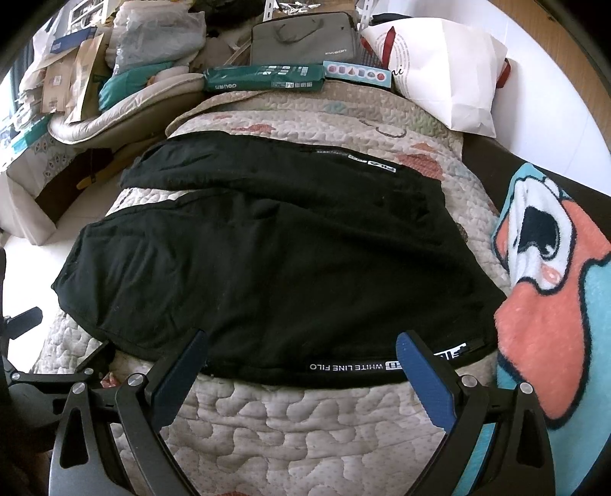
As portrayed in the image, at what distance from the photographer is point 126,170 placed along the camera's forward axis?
1.012 feet

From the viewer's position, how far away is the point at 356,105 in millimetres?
512

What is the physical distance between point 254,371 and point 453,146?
2.320 ft

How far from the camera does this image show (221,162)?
27.9 centimetres

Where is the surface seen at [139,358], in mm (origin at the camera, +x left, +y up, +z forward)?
(126, -74, 137)

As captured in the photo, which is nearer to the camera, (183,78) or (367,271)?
(367,271)

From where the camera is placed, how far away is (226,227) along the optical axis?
0.220 meters

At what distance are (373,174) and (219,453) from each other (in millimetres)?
358

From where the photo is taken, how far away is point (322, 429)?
125 millimetres

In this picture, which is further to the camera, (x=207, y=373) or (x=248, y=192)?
(x=248, y=192)

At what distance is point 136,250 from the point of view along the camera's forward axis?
195 millimetres

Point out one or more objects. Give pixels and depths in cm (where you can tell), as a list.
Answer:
- white paper bag (450, 76)
- green box (263, 78): 45.5 cm
- black pants (275, 267): 19.8 cm
- cartoon blanket (553, 305)

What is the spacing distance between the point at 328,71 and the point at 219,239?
650mm

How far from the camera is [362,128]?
1.456 feet

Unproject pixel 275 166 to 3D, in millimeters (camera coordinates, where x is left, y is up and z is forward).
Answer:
(36, 126, 288)

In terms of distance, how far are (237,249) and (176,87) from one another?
56.0 centimetres

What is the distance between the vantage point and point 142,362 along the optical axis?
13.6 cm

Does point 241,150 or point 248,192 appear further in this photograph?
point 241,150
